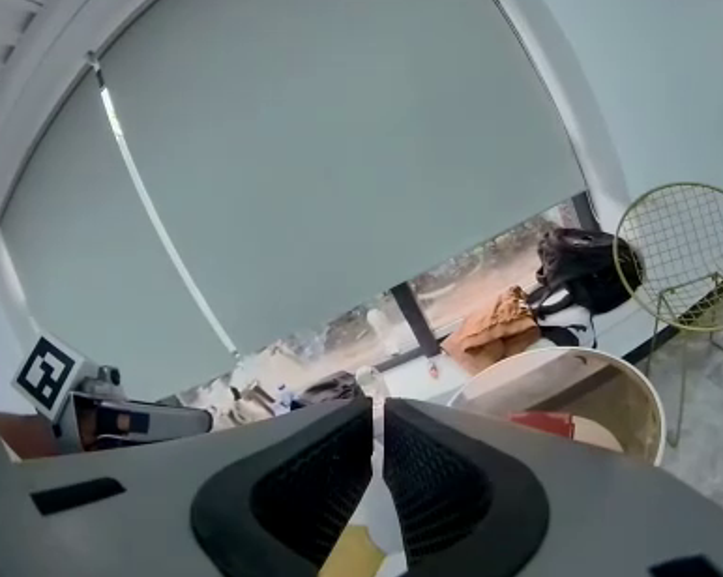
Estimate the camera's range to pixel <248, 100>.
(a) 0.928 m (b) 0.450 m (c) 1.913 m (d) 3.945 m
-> (a) 0.928 m
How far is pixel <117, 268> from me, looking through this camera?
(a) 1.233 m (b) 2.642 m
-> (a) 1.233 m
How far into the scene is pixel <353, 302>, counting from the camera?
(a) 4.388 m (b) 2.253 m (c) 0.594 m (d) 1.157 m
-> (d) 1.157 m
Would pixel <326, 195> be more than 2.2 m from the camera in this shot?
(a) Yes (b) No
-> (b) No
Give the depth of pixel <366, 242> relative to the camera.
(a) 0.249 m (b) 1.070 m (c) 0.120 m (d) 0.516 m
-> (b) 1.070 m
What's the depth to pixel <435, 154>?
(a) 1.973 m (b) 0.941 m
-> (b) 0.941 m
